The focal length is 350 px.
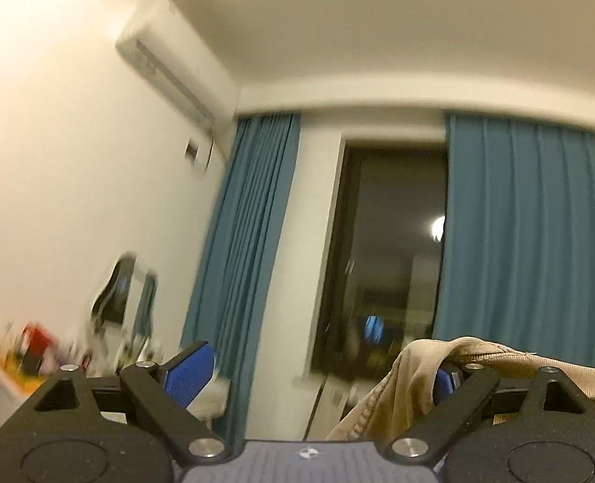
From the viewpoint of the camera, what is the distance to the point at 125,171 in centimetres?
145.8

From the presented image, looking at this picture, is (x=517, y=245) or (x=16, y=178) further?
(x=517, y=245)

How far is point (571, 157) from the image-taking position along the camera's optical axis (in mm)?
1463

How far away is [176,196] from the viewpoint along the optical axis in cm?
182.4

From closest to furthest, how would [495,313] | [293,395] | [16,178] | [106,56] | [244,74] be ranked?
[16,178] → [106,56] → [495,313] → [293,395] → [244,74]

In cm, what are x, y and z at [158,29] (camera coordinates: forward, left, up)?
(124.6, 62.2, 95.2)

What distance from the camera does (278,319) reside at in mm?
1928

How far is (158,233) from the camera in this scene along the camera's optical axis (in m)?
1.719

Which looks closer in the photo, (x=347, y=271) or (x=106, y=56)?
(x=106, y=56)

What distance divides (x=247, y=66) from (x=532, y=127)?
1786 millimetres

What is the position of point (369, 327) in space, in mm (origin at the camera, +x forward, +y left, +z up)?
(1883, -402, -483)

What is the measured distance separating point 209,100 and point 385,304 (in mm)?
1497

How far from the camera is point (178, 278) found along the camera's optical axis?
1.893m

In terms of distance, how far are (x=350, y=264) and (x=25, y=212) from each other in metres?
1.693

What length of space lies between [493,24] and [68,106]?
2009mm

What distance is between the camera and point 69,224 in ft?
3.908

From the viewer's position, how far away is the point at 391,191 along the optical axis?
2.038 meters
